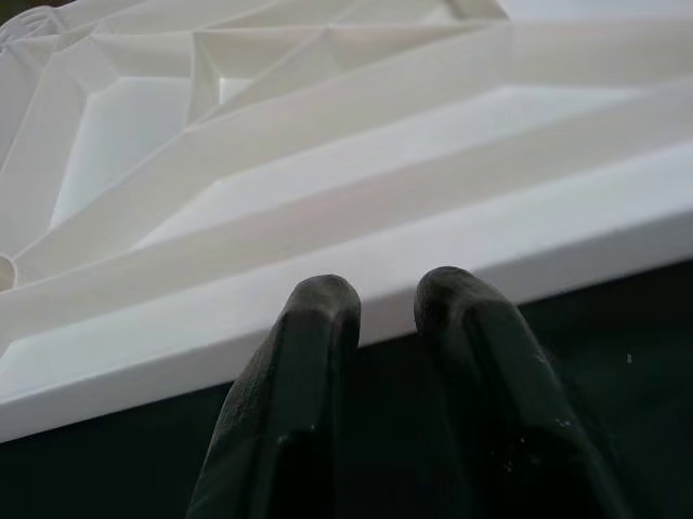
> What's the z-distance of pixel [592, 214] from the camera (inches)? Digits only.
4.6
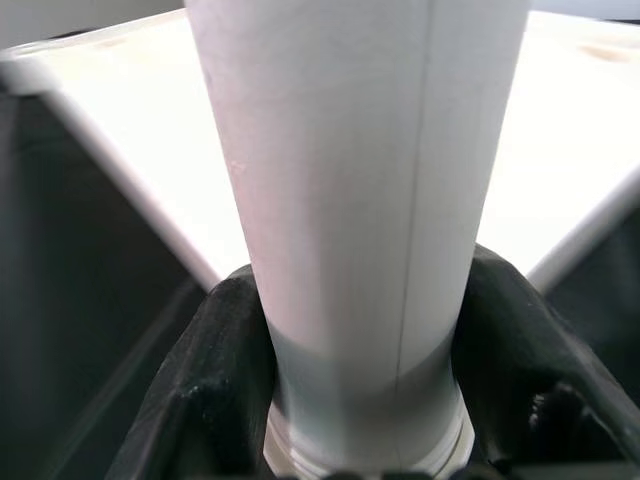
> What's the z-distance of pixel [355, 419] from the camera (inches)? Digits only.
2.8
